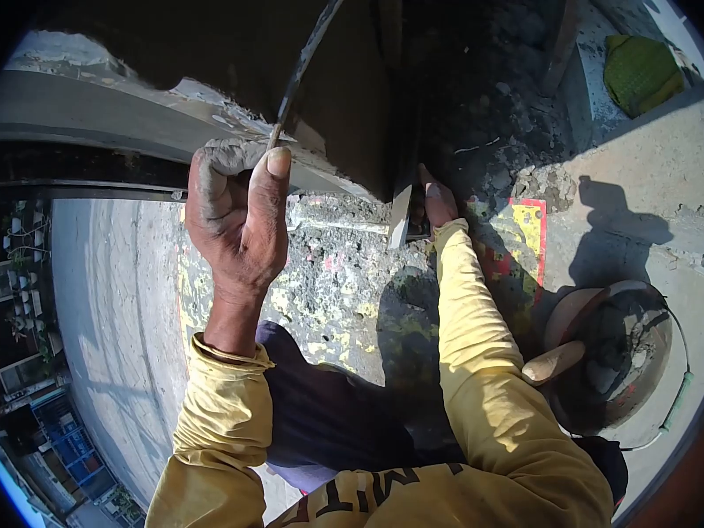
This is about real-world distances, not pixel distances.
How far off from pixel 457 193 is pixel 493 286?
0.659ft

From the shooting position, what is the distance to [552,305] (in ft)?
1.453

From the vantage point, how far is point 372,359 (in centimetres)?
59.6

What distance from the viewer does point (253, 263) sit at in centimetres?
17.2

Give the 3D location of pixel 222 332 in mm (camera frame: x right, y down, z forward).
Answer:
(-111, 57, 207)

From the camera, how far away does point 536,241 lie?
0.453 m

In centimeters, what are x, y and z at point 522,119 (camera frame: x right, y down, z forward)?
(37.1, -32.8, 44.6)

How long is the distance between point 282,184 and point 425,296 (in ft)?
1.446

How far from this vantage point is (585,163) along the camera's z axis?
0.338 meters

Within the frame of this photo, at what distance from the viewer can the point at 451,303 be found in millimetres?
364

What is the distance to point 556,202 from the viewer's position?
1.426 feet

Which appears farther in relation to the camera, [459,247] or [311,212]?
[311,212]

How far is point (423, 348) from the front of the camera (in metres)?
0.551

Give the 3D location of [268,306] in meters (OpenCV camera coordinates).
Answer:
(-0.223, 0.111, 0.689)

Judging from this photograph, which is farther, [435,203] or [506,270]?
[506,270]

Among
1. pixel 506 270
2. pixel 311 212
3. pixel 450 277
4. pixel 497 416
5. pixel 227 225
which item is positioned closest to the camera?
pixel 227 225

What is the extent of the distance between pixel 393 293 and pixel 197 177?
0.480 m

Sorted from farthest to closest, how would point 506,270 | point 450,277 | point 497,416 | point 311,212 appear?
point 311,212
point 506,270
point 450,277
point 497,416

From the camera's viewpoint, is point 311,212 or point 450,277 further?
point 311,212

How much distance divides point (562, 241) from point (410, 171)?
0.350m

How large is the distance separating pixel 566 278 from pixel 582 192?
183 mm

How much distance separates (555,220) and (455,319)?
1.080 ft

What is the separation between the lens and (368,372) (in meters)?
0.603
